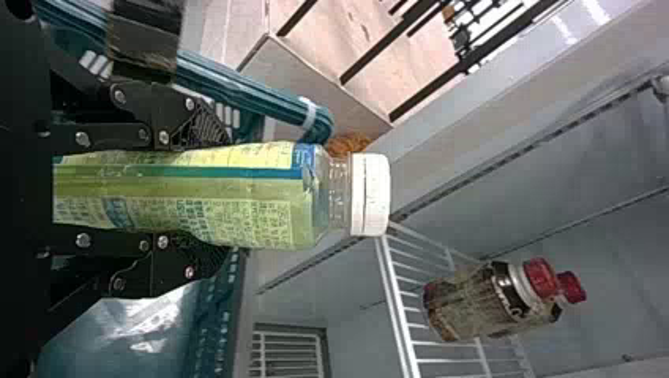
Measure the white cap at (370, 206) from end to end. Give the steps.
Physical size ≈ 3.9 cm
Endpoints: (370, 235), (371, 155)
Size in the image = sqrt((371 - 370)^2 + (235 - 155)^2) = 80 px
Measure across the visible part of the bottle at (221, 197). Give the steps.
Physical size ≈ 4.4 cm
Endpoints: (221, 148), (221, 244)
Size in the image = 244 - 148 = 96 px
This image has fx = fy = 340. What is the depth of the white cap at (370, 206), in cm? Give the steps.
Depth = focal length * physical size / size in the image = 340 * 3.9 / 80 = 16.6 cm
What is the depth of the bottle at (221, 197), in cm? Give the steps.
Depth = focal length * physical size / size in the image = 340 * 4.4 / 96 = 15.6 cm
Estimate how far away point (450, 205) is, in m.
0.422
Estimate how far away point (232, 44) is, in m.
1.099
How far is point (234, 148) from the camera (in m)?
0.156
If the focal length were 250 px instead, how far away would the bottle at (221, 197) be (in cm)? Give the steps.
Depth = focal length * physical size / size in the image = 250 * 4.4 / 96 = 11.5 cm
